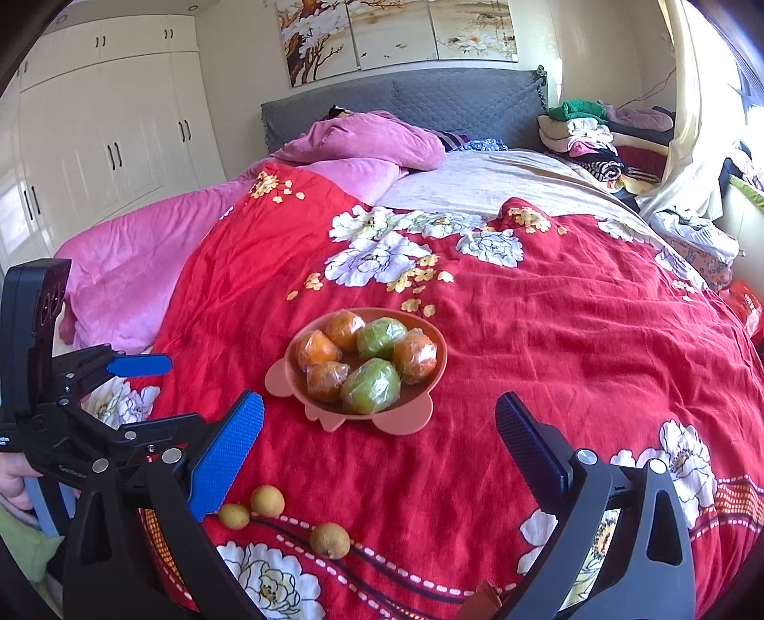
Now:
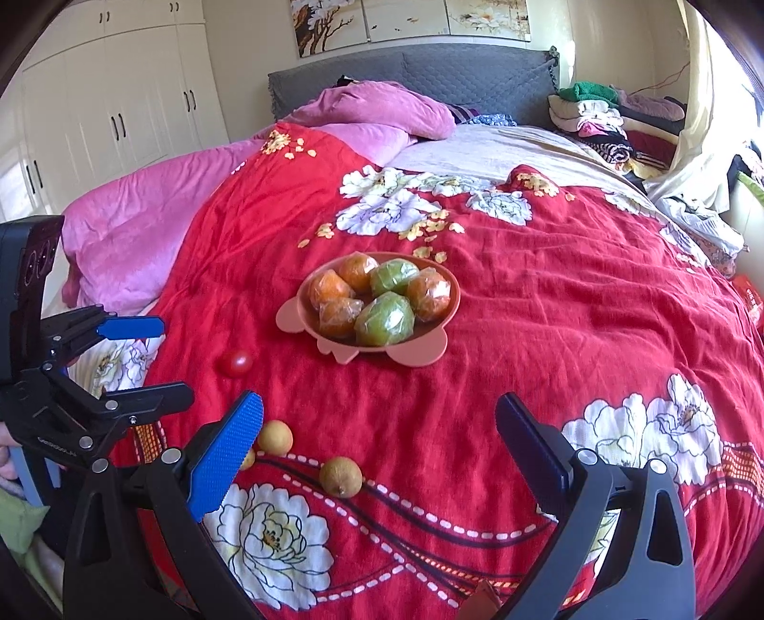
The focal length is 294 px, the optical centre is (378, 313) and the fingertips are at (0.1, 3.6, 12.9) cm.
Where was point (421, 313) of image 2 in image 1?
[408, 377]
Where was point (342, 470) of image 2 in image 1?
[330, 537]
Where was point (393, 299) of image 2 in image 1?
[377, 367]
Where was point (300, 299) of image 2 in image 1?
[288, 360]
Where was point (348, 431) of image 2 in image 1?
[336, 497]
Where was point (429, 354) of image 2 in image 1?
[415, 422]
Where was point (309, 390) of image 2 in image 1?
[298, 455]
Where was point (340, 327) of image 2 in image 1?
[327, 393]
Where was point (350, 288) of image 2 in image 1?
[337, 349]
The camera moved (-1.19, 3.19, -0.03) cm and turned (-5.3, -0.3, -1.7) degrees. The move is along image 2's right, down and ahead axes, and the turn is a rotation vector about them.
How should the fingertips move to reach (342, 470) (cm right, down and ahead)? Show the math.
In image 1: (330, 537)
Lens distortion: too large to triangulate
Estimated depth ≈ 15.4 cm
Right of the camera ≈ -2.1 cm
Down from the camera ≈ 9.2 cm
Offset = (right, down, depth) − fingertips = (-2.1, 9.2, 15.4) − (0.1, 3.6, 12.9) = (-2.2, 5.6, 2.5) cm
Between the fingers? no
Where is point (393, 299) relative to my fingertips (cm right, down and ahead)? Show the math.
In image 1: (377, 367)
Lens distortion: small
Without the rotation = (377, 367) rotated by (5.3, 0.3, 1.7) degrees = (377, 339)
Parallax in y = 339 − 299 = 40 px
Pixels from centre = 339 − 313 = 26 px
Depth = (focal length × move down − pixels from centre × move ahead) / parallax = (294 × 3.19 − 26 × (-0.03)) / 40 = (937.86 − (-0.78)) / 40 = 938.64 / 40 = 23.5 cm
Right of the camera = (x − centre x) × depth / focal length = (393 − 378) × 23.5 / 294 = 1.2 cm
Down from the camera = (y − centre y) × depth / focal length = (299 − 313) × 23.5 / 294 = -1.1 cm
Offset = (right, down, depth) − fingertips = (1.2, -1.1, 23.5) − (0.1, 3.6, 12.9) = (1.1, -4.7, 10.6) cm
Between the fingers? no
